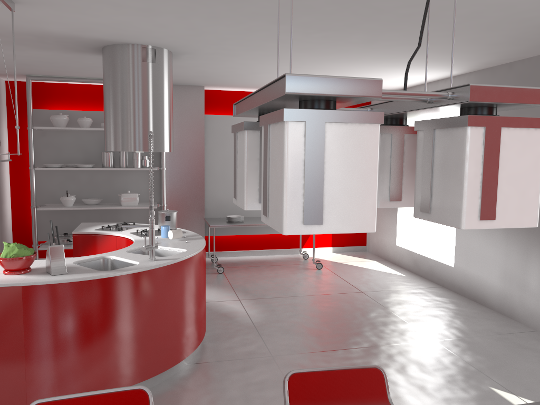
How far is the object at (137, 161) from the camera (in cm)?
623.0
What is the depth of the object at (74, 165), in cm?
629.3
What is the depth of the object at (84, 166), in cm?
610.7
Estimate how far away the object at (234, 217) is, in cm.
664.8
